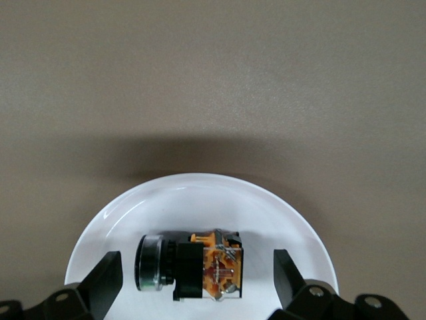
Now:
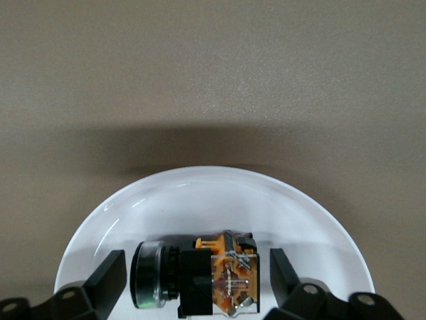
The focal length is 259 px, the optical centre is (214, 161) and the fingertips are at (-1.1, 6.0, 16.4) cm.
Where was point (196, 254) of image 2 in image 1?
[191, 246]
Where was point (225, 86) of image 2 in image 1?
[222, 107]
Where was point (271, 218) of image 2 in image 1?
[255, 220]
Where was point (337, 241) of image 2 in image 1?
[308, 242]
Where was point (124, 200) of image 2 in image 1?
[130, 199]
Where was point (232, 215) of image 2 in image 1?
[222, 215]
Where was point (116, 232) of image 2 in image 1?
[121, 226]
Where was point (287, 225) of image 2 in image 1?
[268, 226]
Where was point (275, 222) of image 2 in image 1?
[258, 223]
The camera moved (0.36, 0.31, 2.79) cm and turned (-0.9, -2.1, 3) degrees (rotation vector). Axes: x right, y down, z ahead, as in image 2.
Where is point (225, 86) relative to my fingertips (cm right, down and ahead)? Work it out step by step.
Same point in image 1: (222, 107)
Lens distortion: small
With the camera's turn undone = (222, 107) rotated by (0.9, 2.1, -3) degrees = (229, 102)
Shift in y = 102 - 86 = 16 px
Pixels from centre = 102 - 161 = -59 px
Depth = (focal length * move down - pixels from centre * move ahead) / shift = (259 * 0.31 - (-59) * 2.79) / 16 = (80.29 - (-164.61)) / 16 = 244.9 / 16 = 15.3 cm
Right of the camera = (x - centre x) * depth / focal length = (225 - 214) * 15.3 / 259 = 0.6 cm
Down from the camera = (y - centre y) * depth / focal length = (86 - 161) * 15.3 / 259 = -4.4 cm
Offset = (right, down, depth) - fingertips = (0.6, -4.4, 15.3) - (-1.1, 6.0, 16.4) = (1.7, -10.4, -1.1) cm
Between the fingers? no
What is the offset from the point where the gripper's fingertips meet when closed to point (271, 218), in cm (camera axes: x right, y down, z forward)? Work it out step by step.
Same point in image 1: (255, 220)
Lens distortion: small
With the camera's turn undone = (255, 220) rotated by (0.9, 2.1, -3) degrees = (268, 214)
Shift in y = 214 - 218 = -4 px, too small to triangulate
Depth: about 14.8 cm
Right of the camera = (x - centre x) * depth / focal length = (271 - 214) * 14.8 / 259 = 3.3 cm
Down from the camera = (y - centre y) * depth / focal length = (218 - 161) * 14.8 / 259 = 3.3 cm
Offset = (right, down, depth) - fingertips = (3.3, 3.3, 14.8) - (-1.1, 6.0, 16.4) = (4.4, -2.7, -1.6) cm
Between the fingers? no
